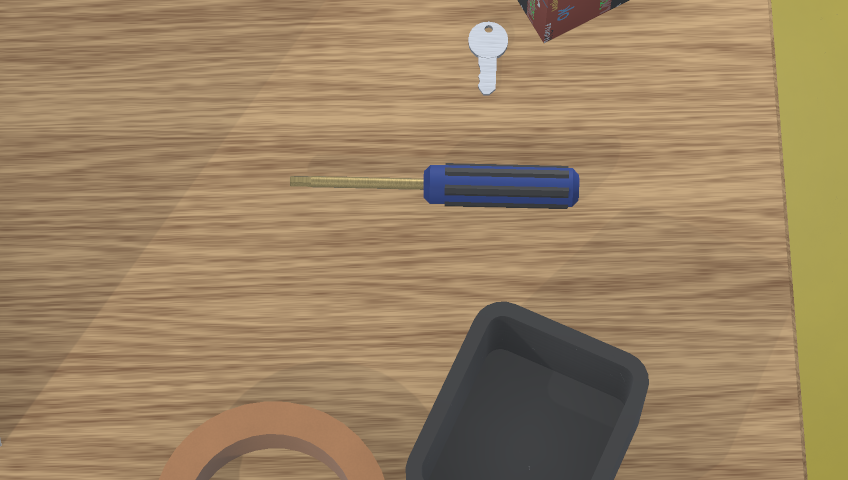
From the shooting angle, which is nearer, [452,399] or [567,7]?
[452,399]

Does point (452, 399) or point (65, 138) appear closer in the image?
point (452, 399)

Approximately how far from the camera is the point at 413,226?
1234 millimetres

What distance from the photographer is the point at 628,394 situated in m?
1.180

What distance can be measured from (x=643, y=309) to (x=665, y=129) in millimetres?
92

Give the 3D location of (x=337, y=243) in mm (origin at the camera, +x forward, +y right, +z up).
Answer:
(1231, -41, -2)

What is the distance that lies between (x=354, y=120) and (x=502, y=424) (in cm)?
16.7

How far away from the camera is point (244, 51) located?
126.5cm

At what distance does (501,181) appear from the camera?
1.221 meters

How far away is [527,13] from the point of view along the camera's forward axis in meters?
1.267

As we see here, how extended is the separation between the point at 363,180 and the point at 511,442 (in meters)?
0.143

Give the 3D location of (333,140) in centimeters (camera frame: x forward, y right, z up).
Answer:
(124.9, -4.3, 4.7)

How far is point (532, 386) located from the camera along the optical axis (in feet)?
3.947

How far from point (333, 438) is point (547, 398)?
10.2 centimetres

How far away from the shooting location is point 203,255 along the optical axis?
48.39 inches

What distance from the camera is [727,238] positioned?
4.039 ft

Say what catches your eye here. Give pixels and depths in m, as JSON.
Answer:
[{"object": "key", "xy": [487, 52], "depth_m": 1.261}]

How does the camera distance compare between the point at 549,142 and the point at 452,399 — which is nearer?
the point at 452,399
